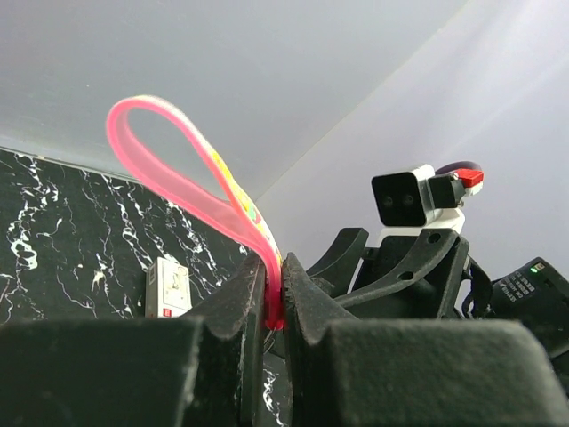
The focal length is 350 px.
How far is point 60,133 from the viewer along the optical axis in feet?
1.78

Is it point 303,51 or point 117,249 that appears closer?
point 117,249

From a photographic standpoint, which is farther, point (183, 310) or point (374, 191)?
point (183, 310)

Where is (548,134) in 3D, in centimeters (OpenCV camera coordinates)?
(49.9, -14.9, 63.4)

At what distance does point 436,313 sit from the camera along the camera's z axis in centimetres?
18.5

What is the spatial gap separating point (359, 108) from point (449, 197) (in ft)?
2.22

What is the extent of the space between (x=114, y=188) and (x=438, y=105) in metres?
0.68

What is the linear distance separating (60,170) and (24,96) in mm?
112

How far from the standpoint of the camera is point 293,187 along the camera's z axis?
3.037 ft

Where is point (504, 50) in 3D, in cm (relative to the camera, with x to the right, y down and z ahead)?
(46.0, -33.6, 69.9)

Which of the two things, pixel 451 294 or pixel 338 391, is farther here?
pixel 451 294

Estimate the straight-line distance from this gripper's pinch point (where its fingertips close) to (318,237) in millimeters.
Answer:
720

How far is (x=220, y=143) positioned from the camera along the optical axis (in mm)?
746

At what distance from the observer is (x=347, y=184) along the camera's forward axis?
2.767ft

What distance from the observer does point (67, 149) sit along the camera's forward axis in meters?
0.56

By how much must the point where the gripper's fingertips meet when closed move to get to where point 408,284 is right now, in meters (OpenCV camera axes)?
(0.070, 0.017, 0.033)

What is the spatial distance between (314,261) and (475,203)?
1.223 ft

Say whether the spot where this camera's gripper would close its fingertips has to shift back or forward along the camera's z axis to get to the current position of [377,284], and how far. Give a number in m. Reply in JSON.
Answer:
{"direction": "forward", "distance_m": 0.036}

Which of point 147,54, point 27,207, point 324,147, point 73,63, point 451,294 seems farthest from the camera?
point 324,147

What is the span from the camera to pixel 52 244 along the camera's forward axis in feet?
1.44

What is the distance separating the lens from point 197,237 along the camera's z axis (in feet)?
2.26

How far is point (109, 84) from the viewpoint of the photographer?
1.727 ft

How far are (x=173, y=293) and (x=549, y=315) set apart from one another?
41.9cm

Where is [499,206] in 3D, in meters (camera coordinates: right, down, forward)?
(0.424, -0.017, 0.662)

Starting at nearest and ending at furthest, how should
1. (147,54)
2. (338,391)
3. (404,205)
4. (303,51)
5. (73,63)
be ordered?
(338,391) < (404,205) < (73,63) < (147,54) < (303,51)

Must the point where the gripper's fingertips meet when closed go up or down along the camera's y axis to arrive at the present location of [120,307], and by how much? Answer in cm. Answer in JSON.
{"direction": "down", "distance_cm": 10.0}

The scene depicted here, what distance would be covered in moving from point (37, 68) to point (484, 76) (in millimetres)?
793
